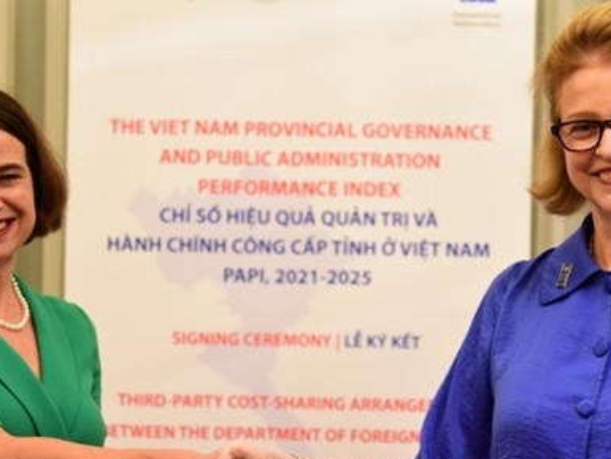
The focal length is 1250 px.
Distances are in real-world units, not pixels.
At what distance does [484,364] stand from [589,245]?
0.29 m

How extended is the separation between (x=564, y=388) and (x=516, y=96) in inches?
58.9

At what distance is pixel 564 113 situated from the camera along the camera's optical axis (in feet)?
7.18

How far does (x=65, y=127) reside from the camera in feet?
12.5

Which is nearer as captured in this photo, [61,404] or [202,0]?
[61,404]

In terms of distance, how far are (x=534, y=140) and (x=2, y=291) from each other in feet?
5.74

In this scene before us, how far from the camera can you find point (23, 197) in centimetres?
236

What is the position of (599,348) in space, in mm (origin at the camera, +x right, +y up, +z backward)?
(496, -201, -2104)

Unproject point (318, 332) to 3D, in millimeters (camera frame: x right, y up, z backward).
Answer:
(35, -285, -3441)

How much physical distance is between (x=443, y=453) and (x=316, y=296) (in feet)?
3.57

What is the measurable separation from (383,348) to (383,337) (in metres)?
0.03

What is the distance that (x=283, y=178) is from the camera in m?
3.45

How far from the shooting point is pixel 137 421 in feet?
11.2

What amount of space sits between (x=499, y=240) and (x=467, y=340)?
3.50 ft

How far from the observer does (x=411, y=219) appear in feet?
11.3

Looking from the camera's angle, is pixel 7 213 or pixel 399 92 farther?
pixel 399 92

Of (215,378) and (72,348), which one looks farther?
(215,378)

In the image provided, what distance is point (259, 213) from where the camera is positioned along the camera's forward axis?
3.45m

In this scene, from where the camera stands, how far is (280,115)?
137 inches

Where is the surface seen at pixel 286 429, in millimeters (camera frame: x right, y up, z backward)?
(-53, -551, -3433)

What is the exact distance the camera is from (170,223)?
11.3ft
